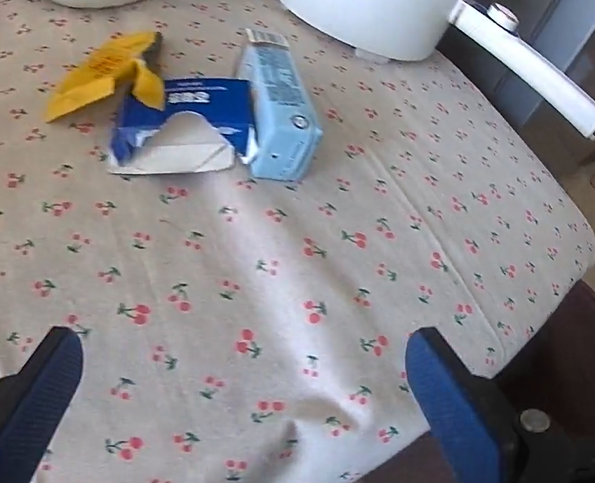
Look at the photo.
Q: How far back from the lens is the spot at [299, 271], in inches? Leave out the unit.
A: 10.1
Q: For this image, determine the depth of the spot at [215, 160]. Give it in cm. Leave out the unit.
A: 28.0
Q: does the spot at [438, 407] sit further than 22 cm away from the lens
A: Nope.
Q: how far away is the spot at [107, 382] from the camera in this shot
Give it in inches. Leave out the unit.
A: 7.9
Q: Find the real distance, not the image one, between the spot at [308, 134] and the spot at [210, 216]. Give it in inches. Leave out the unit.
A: 3.2
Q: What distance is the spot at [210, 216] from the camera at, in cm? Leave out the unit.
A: 27.7
